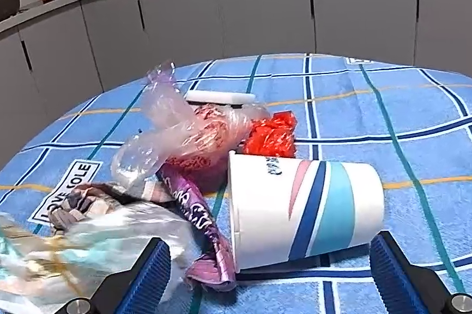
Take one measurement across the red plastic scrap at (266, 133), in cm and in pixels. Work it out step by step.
Actual size: about 3.5 cm
Edges: (250, 133), (294, 134)
Size in pixels = sqrt((294 - 250)^2 + (134 - 133)^2) = 44 px
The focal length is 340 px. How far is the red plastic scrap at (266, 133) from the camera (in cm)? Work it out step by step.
Depth = focal length * actual size / size in pixels = 340 * 3.5 / 44 = 27.0 cm
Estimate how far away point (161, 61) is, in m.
1.623
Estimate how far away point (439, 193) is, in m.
0.230
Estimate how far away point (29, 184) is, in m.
0.289
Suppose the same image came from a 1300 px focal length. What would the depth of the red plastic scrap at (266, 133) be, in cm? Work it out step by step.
Depth = focal length * actual size / size in pixels = 1300 * 3.5 / 44 = 103.4 cm
